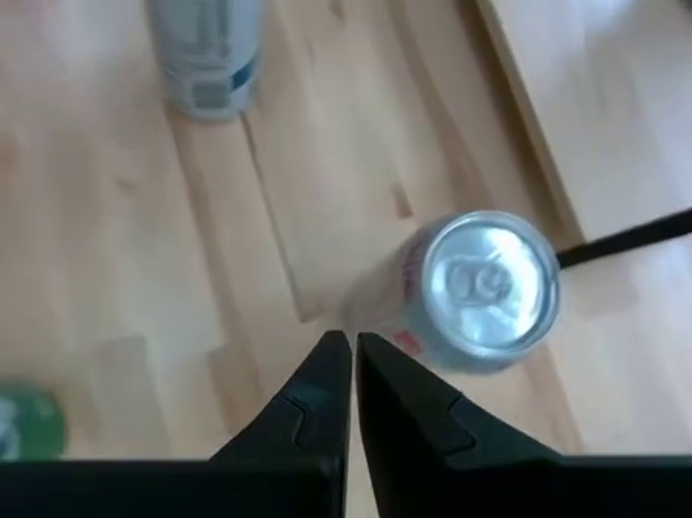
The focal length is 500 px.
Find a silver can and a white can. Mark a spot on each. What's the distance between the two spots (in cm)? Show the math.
Silver can: at (460, 298), depth ≈ 17.9 cm
White can: at (206, 29), depth ≈ 22.3 cm
Offset across the image ≈ 15.7 cm
Depth offset = 22.3 − 17.9 = 4.4 cm
Straight-line distance = √(offset across the image² + depth offset²) = √(15.7² + 4.4²) = 16.3 cm
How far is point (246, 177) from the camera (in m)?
0.304
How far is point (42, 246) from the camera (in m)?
0.280
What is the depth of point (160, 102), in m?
0.305
